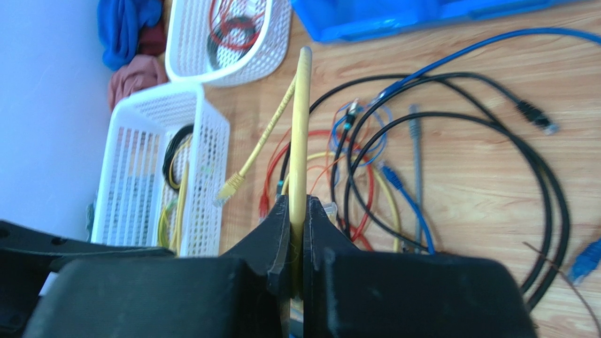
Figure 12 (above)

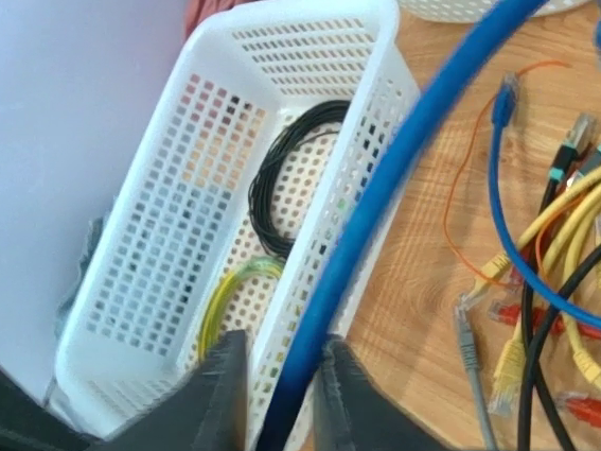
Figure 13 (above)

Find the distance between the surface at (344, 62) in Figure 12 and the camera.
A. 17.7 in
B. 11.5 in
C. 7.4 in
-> A.
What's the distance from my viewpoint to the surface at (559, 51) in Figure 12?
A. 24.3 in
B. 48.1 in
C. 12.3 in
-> C.
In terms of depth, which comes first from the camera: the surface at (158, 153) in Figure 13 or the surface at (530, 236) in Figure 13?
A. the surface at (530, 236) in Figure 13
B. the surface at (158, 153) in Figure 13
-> A.
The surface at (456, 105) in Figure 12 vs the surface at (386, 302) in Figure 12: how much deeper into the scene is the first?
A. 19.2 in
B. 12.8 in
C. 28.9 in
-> B.
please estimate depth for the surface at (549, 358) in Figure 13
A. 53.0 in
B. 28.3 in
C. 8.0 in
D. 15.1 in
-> D.
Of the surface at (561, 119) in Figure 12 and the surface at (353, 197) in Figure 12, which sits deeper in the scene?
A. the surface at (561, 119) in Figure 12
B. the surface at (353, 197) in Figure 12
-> B.
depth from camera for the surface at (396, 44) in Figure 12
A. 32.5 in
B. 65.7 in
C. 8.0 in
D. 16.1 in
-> D.
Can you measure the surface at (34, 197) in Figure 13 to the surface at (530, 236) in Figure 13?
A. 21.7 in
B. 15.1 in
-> A.
